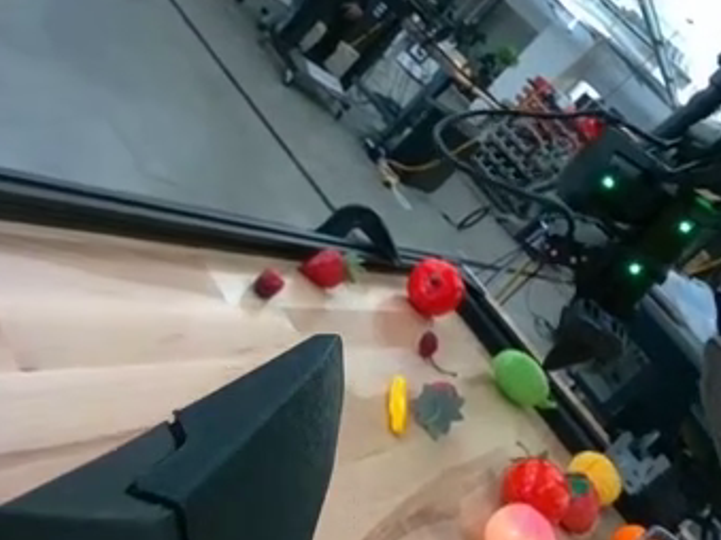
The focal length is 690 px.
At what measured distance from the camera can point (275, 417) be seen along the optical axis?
0.079 metres

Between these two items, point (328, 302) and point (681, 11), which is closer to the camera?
point (328, 302)

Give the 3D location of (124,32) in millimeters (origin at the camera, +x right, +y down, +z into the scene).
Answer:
(-874, -894, 2703)

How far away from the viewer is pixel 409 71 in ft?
13.026

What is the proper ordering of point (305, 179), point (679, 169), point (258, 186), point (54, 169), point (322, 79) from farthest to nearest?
1. point (322, 79)
2. point (305, 179)
3. point (258, 186)
4. point (54, 169)
5. point (679, 169)

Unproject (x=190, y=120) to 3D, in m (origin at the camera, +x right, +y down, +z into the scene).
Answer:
(-0.592, -0.534, 2.538)

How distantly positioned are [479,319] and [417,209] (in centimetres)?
262.7

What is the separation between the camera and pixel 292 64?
145.71 inches

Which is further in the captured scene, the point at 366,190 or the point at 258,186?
the point at 366,190

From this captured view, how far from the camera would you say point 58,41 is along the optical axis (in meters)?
2.338

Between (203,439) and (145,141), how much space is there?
7.485 ft

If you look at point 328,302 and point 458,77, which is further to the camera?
point 458,77

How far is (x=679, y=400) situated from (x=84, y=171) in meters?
1.606

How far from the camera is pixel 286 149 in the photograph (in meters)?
2.889

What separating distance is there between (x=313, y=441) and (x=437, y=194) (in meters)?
3.697

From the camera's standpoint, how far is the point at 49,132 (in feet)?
6.422

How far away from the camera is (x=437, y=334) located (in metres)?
0.702

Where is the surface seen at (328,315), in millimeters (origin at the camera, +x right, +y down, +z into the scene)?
(-24, 37, 579)

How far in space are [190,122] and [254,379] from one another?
2.558m

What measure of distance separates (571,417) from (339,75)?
11.508 feet

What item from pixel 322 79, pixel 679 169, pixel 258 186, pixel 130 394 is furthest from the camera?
pixel 322 79

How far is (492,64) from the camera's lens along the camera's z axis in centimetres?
392.8

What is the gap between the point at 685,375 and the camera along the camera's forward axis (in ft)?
2.968
